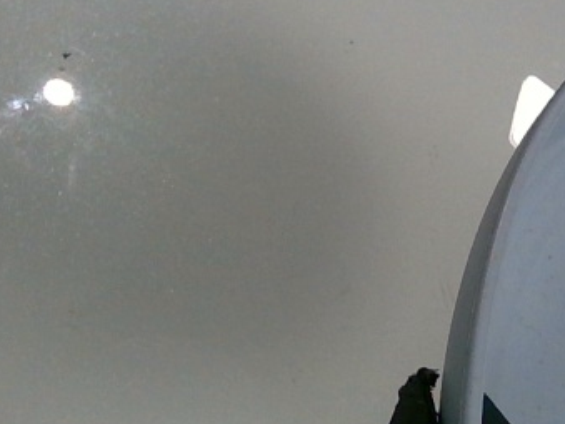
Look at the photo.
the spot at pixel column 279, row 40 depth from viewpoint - 408 mm
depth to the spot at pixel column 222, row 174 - 359 mm
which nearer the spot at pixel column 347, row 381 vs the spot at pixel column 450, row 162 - the spot at pixel column 347, row 381
